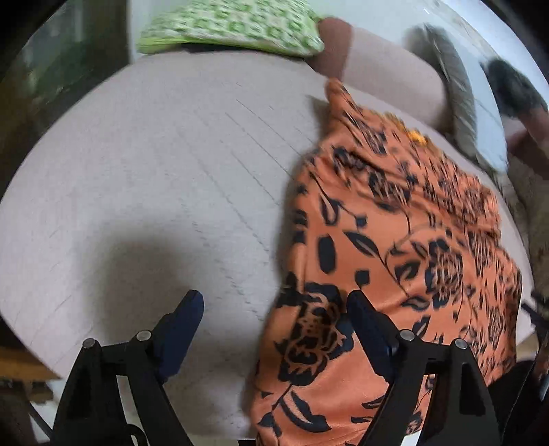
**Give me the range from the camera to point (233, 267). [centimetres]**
Around 13.0 centimetres.

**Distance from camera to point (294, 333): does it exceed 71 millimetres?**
Yes.

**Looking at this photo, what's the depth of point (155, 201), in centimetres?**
14.2 centimetres.

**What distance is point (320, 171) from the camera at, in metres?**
Close to 0.181 metres.

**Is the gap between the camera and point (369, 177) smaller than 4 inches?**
No.

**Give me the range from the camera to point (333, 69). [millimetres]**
Maybe 459 millimetres.

